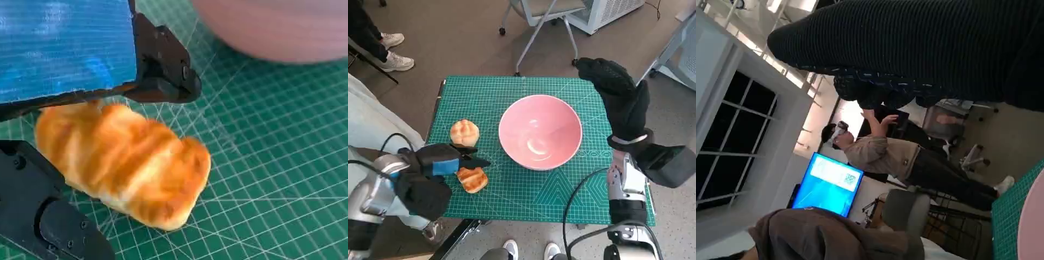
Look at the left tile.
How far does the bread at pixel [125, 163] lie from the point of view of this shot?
15.8 centimetres
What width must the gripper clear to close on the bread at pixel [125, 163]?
5.4 centimetres
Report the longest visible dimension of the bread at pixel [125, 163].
10.4 centimetres
